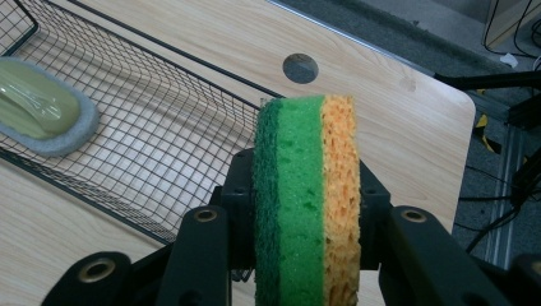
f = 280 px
(1) Depth check: which is nearer the camera, the scrubber at pixel (40, 105) or the green-and-yellow sponge at pixel (309, 196)?
Solution: the green-and-yellow sponge
(2) Range to the basket at pixel (153, 135)? Measure in cm.
Solution: 32.2 cm
(3) Does pixel (199, 119) lie farther from the camera than pixel (251, 221)?
Solution: yes
(4) I'd like the distance from the camera to pixel (512, 64). Measure in cm.
Solution: 122.7 cm
(5) How far from the camera would you say pixel (151, 205) is? Measure in cm.
Solution: 29.5 cm
(6) camera to pixel (14, 211) distance pls
Measure in cm.
Solution: 27.7 cm
(7) Give an estimate of the distance between pixel (199, 119) and the green-and-yellow sponge at pixel (309, 196). Measure in cm.
Solution: 28.5 cm
(8) Depth-wise, pixel (195, 119) or pixel (82, 228): which comes first?
Solution: pixel (82, 228)
